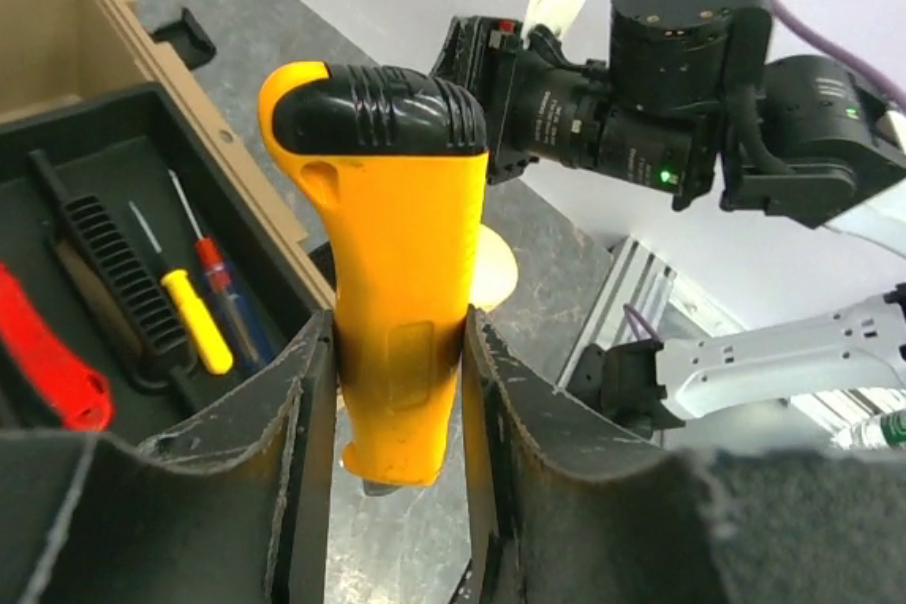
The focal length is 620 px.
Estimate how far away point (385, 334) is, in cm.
13.3
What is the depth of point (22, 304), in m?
0.40
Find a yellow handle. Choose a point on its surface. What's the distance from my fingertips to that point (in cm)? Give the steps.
Where the fingertips would meet: pixel (400, 325), depth ≈ 14.9 cm
Yellow handle: pixel (204, 332), depth ≈ 43.7 cm
Forward = object depth − fingertip depth = 43.7 − 14.9 = 28.8 cm
Right of the fingertips ≈ -14.3 cm
Down from the fingertips ≈ 4.3 cm
Straight-line distance = √(forward² + right² + down²) = √(28.8² + (-14.3)² + 4.3²) = 32.4 cm
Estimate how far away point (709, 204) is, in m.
0.81
